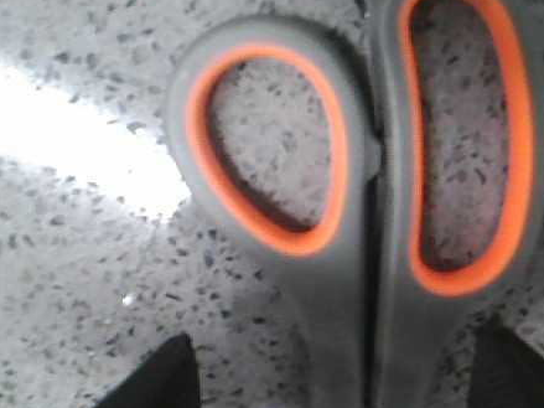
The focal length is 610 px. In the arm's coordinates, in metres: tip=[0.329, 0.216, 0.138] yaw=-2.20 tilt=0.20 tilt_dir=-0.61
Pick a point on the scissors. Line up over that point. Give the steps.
Scissors: pixel (379, 311)
Going straight down, the gripper lands at: (342, 348)
Gap right in the picture: about 0.009 m
Gap up in the picture: about 0.008 m
Picture right, in the arm's axes = (cos(yaw), sin(yaw)) = (cos(-2.20), sin(-2.20)) = (-0.589, -0.808)
Picture up, in the arm's axes = (-sin(yaw), cos(yaw)) = (0.808, -0.589)
Move = gap right * picture right + gap up * picture up = 0.009 * (-0.589, -0.808) + 0.008 * (0.808, -0.589) = (0.001, -0.012) m
Goal = tip + move = (0.329, 0.216) + (0.001, -0.012) = (0.330, 0.204) m
Distance to move = sqrt(0.001^2 + (-0.012)^2) = 0.012 m
Lined up before moving (within 0.02 m)? 0.012 < 0.02, so yes
